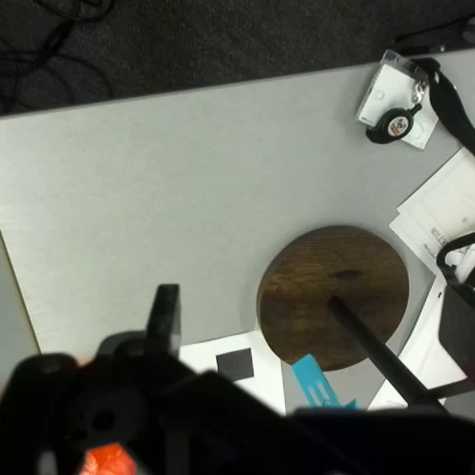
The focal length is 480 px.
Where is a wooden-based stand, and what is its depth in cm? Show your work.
Position in the image: (318, 283)
Edges: (270, 348), (393, 246)
Size in pixels = √((393 - 270)² + (348 - 246)²) = 160 px
Actual size ≈ 16.7 cm
Distance = focal length × actual size / size in pixels = 480 × 16.7 / 160 = 50.1 cm
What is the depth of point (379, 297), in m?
0.519
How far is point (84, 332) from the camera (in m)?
0.496
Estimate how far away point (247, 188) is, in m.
0.468
